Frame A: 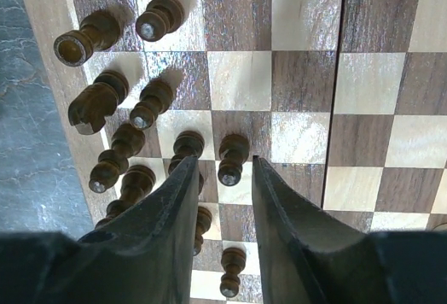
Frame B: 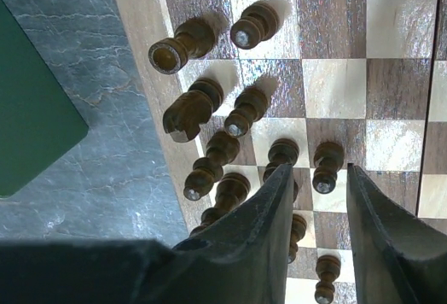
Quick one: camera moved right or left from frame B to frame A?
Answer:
right
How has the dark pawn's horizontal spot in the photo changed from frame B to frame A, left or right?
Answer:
left
